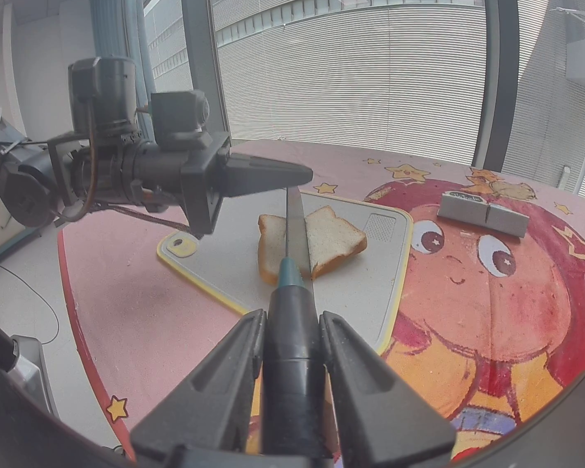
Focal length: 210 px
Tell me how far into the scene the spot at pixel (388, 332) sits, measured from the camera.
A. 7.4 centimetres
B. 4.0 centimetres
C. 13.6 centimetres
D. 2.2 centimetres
C. 13.6 centimetres
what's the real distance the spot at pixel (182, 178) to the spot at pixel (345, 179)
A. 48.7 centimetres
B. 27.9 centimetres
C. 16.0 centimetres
B. 27.9 centimetres
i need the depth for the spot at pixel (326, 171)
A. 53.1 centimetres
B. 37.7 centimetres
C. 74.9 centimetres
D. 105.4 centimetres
B. 37.7 centimetres
